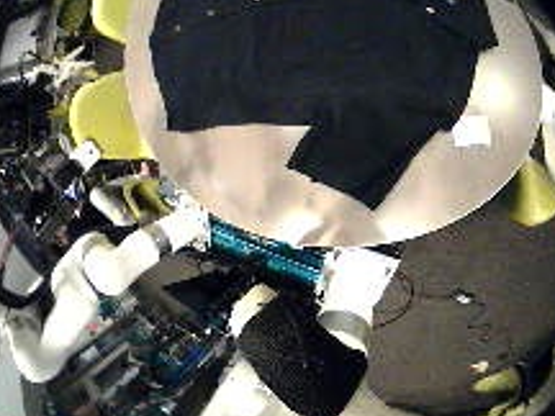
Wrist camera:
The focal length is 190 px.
the spot at pixel (353, 329) camera depth: 244 millimeters
viewer distance to the spot at pixel (245, 116): 291 millimeters
camera-to-spot at pixel (386, 255) distance: 338 millimeters
